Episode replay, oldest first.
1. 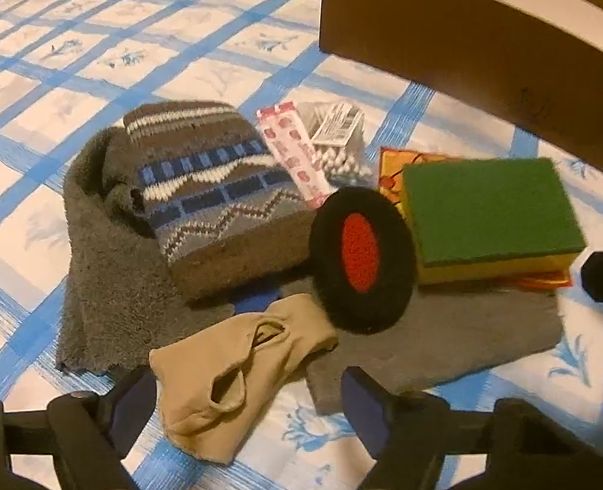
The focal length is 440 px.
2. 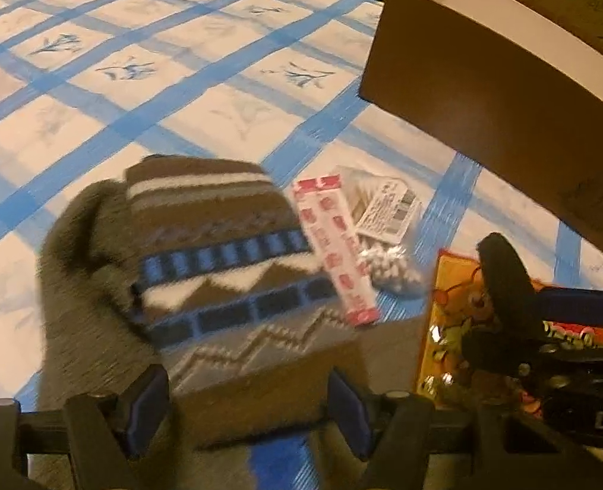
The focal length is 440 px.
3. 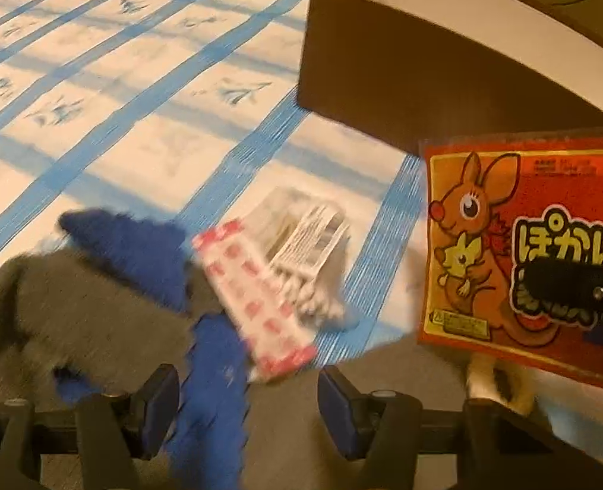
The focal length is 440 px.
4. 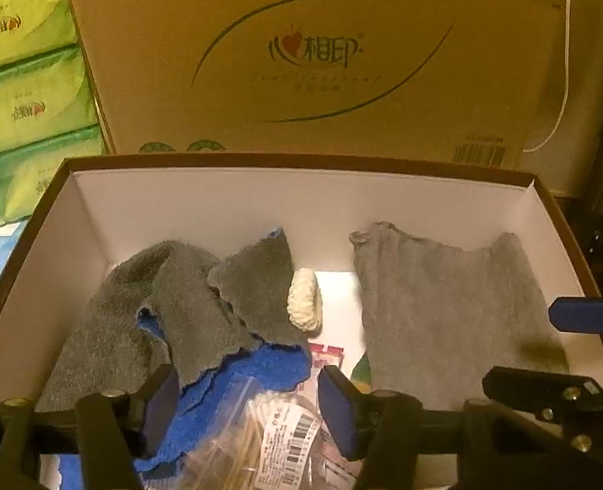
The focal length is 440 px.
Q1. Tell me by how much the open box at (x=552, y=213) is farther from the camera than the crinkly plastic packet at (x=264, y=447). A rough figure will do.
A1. The open box at (x=552, y=213) is 0.05 m farther back.

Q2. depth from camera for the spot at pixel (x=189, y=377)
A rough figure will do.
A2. Around 0.25 m.

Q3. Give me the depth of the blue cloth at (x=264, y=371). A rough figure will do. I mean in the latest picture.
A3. 0.27 m.

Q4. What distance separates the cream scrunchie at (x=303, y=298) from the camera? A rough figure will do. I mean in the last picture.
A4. 0.30 m.

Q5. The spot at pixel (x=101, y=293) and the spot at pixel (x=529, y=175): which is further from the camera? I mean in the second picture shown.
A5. The spot at pixel (x=529, y=175) is further away.

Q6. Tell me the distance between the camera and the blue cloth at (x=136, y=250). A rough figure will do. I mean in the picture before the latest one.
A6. Close to 0.22 m.

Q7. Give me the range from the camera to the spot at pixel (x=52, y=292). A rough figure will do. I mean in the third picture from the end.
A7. 0.18 m.

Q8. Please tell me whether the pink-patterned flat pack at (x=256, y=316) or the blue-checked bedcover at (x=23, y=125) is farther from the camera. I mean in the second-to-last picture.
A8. Farther: the blue-checked bedcover

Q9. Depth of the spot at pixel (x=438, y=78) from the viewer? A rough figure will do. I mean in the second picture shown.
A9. I'd say 0.35 m.

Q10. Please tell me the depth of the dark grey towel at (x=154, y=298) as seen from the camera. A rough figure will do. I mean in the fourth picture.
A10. Roughly 0.29 m.

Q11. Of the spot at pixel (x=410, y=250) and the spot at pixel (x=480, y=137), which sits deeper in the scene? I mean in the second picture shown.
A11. The spot at pixel (x=480, y=137).

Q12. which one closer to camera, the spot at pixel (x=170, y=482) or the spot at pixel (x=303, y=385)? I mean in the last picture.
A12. The spot at pixel (x=170, y=482) is nearer.

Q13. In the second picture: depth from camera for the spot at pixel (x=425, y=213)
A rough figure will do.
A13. That's 0.32 m.

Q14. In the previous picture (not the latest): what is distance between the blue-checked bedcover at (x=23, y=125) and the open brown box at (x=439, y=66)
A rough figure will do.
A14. They're about 0.34 m apart.

